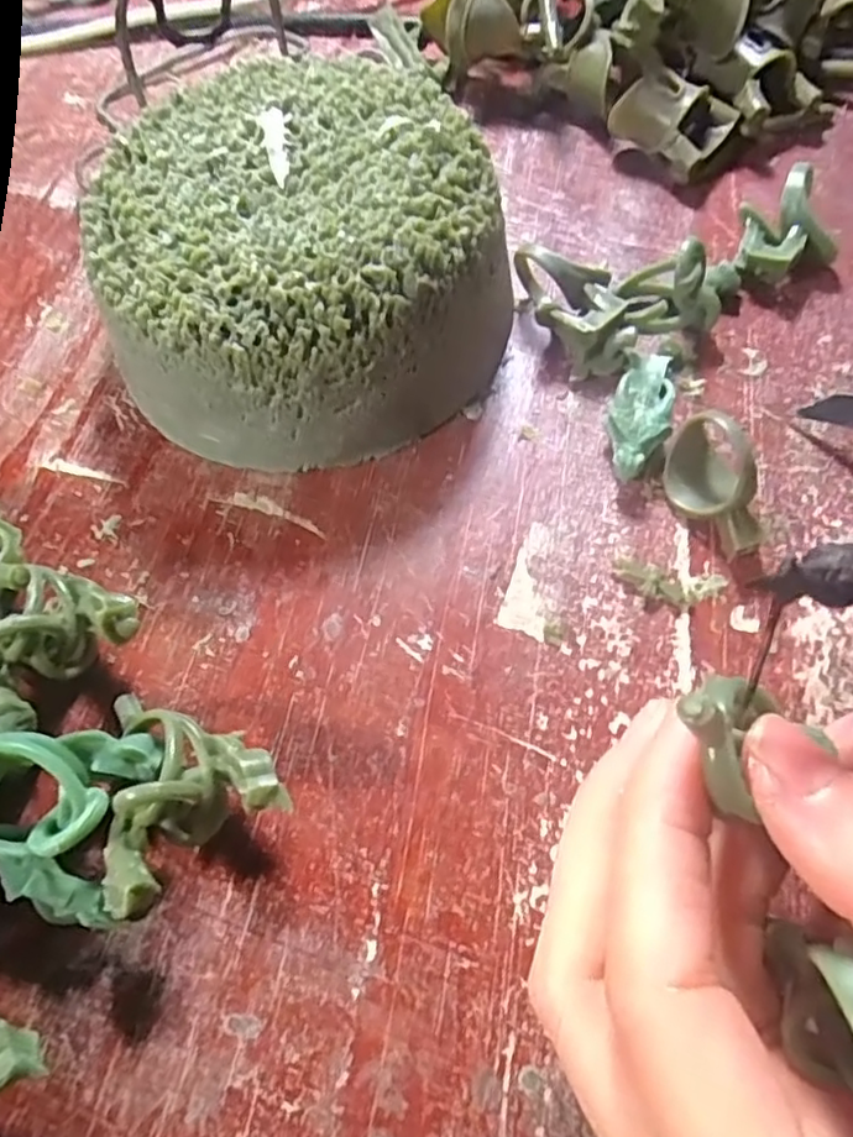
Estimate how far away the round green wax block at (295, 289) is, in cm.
19.3
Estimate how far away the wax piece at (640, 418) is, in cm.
19.0
